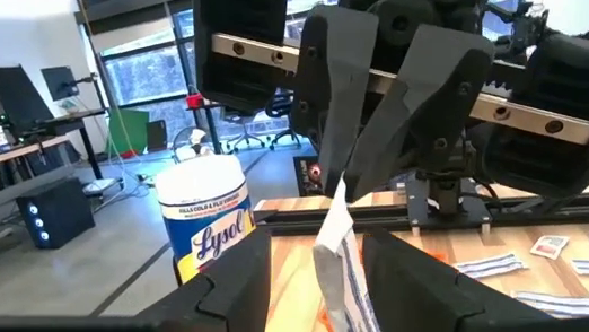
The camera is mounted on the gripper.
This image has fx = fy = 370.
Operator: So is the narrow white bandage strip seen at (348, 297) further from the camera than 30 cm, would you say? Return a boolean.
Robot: False
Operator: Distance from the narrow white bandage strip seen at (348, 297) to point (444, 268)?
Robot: Roughly 3.9 cm in a straight line.
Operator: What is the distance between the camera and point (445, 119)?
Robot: The depth is 14.7 cm.
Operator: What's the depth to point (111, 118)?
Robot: It's about 509.6 cm away.
